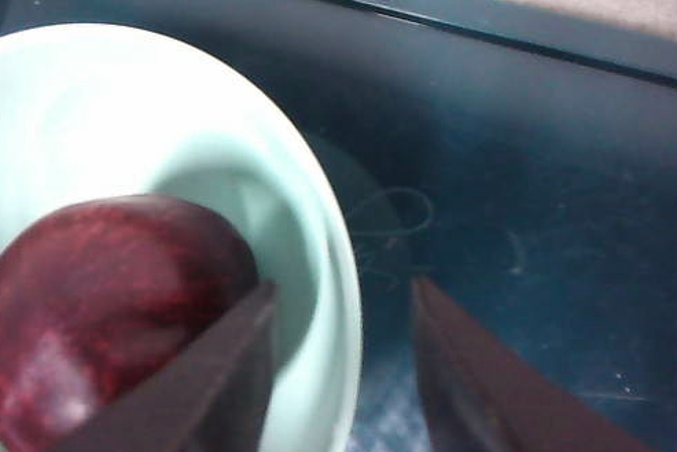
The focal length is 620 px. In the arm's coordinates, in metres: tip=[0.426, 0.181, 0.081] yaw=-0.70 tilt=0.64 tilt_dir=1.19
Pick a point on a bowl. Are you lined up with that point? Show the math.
Bowl: pixel (46, 118)
Going straight down, the gripper lands at: (346, 299)
Error right in the image: about -0.076 m
Error up in the image: about 0.042 m
Image right, in the arm's axes = (cos(yaw), sin(yaw)) = (cos(-0.70), sin(-0.70)) = (0.765, -0.644)
Image up, in the arm's axes = (-sin(yaw), cos(yaw)) = (0.644, 0.765)
Move = error right * image right + error up * image up = -0.076 * (0.765, -0.644) + 0.042 * (0.644, 0.765) = (-0.031, 0.081) m
New position = tip + move = (0.426, 0.181) + (-0.031, 0.081) = (0.395, 0.262) m
Distance to move = sqrt((-0.031)^2 + 0.081^2) = 0.087 m
Lined up (within 0.02 m)? 0.087 >= 0.02, so no
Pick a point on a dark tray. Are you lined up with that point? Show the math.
Dark tray: pixel (560, 166)
Going straight down, the gripper lands at: (346, 299)
Error right in the image: about 0.047 m
Error up in the image: about 0.034 m
Image right, in the arm's axes = (cos(yaw), sin(yaw)) = (cos(-0.70), sin(-0.70)) = (0.765, -0.644)
Image up, in the arm's axes = (-sin(yaw), cos(yaw)) = (0.644, 0.765)
Move = error right * image right + error up * image up = 0.047 * (0.765, -0.644) + 0.034 * (0.644, 0.765) = (0.058, -0.004) m
New position = tip + move = (0.426, 0.181) + (0.058, -0.004) = (0.484, 0.177) m
Distance to move = sqrt(0.058^2 + (-0.004)^2) = 0.058 m
Lined up (within 0.02 m)? 0.058 >= 0.02, so no
